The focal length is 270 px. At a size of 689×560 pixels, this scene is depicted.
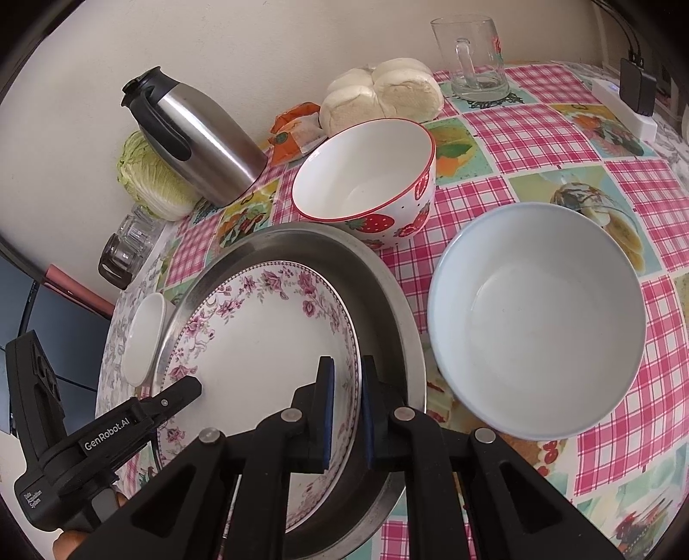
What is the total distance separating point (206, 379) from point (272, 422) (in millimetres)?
154

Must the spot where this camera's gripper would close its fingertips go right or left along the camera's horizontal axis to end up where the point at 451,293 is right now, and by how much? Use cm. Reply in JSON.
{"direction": "right", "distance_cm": 5.1}

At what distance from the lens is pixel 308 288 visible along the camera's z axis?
0.512 ft

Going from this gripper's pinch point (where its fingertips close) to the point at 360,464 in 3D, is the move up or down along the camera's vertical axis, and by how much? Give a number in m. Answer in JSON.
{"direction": "down", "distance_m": 0.033}

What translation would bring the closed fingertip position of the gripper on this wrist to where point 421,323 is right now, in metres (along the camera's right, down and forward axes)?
(0.050, -0.018, 0.039)

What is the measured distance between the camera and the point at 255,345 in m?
0.18

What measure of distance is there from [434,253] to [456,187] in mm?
71

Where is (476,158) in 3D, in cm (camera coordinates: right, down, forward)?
(12.5, -12.8, 19.9)

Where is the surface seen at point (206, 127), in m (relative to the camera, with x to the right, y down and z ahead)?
(-0.197, -0.243, 0.286)

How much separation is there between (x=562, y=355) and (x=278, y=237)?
0.639 ft

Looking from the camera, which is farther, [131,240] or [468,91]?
[131,240]

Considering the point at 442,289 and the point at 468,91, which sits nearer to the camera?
the point at 442,289

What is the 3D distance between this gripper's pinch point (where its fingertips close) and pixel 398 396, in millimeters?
41

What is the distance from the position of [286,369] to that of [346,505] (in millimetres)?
91

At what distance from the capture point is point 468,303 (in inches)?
5.00

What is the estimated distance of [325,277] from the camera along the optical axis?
15.5 centimetres

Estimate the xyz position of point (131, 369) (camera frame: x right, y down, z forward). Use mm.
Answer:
(-257, 89, 234)

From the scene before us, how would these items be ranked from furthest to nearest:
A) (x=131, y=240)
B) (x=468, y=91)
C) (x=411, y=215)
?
(x=131, y=240) > (x=468, y=91) > (x=411, y=215)

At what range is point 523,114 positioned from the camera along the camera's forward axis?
19.4 cm

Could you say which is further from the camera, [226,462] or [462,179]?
[462,179]

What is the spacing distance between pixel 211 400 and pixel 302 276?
12.4cm

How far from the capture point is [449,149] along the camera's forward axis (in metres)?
0.22

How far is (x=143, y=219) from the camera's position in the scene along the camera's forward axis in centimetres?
45.5

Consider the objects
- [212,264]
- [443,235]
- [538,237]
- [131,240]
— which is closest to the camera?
[538,237]

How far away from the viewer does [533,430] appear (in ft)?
0.24

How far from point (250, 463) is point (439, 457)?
49mm

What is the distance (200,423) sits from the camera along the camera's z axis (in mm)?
169
